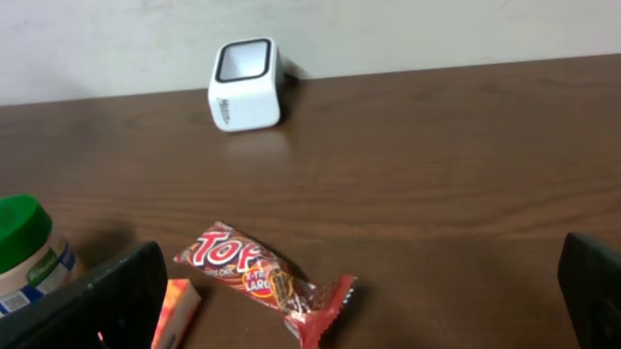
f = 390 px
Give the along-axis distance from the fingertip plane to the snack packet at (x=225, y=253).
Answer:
~15.2 centimeters
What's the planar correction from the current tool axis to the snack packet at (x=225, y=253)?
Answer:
left 9.9 centimeters and down 13.1 centimeters
